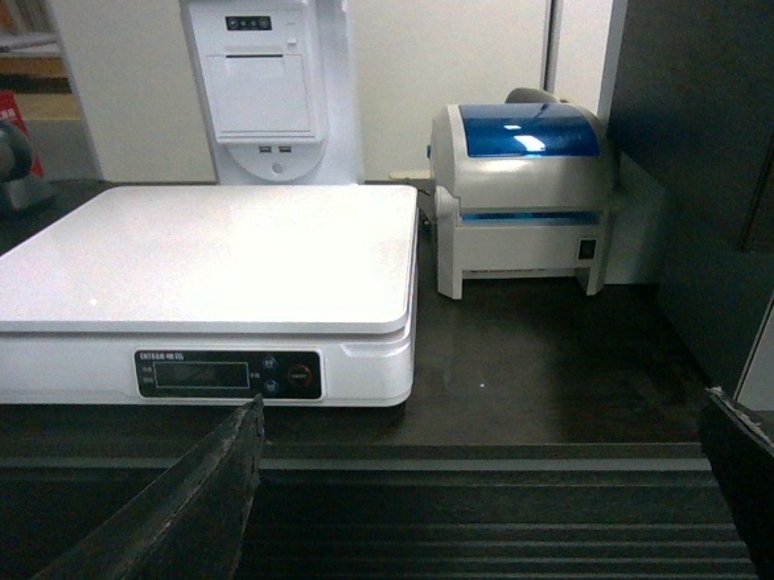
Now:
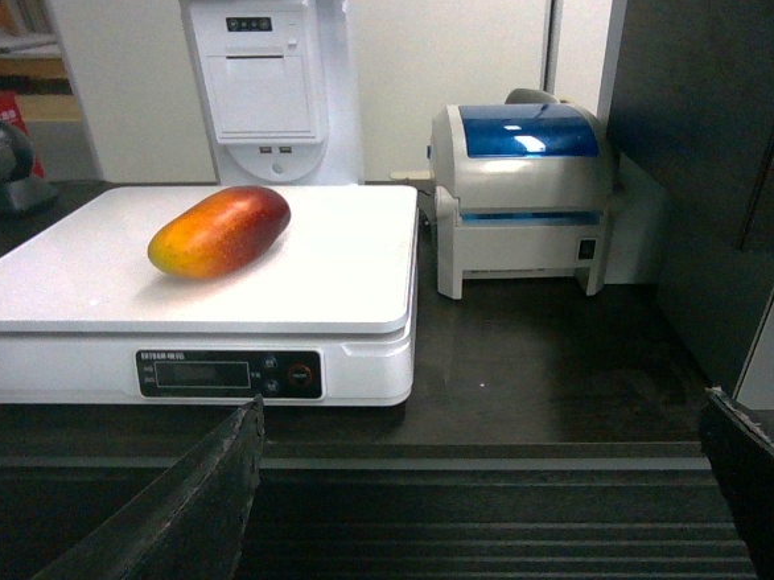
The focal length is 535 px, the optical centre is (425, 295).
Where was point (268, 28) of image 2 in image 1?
[268, 27]
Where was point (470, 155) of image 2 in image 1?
[470, 154]
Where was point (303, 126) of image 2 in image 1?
[302, 125]
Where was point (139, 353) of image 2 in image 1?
[138, 353]
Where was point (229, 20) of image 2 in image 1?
[228, 19]
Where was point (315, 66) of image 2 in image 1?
[314, 66]
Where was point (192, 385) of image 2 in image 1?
[191, 385]
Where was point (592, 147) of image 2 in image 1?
[593, 146]
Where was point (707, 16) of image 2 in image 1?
[708, 15]
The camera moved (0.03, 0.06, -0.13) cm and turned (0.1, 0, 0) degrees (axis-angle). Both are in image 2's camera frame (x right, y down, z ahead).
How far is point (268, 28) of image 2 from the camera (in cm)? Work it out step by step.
Match in image 1: (268, 27)
Lens distortion: small
With the camera's turn undone = (268, 27) rotated by (-0.1, 0, 0) degrees = (268, 28)
Shift in x = 268 - 268 = 0 px, too small to triangulate
Depth ≈ 56.0 cm
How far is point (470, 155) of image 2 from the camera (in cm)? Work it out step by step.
Match in image 1: (470, 154)
Lens distortion: small
With the camera's turn undone = (470, 154) rotated by (-0.1, 0, 0) degrees = (470, 155)
Shift in x = 470 - 470 = 0 px, too small to triangulate
Depth ≈ 49.6 cm
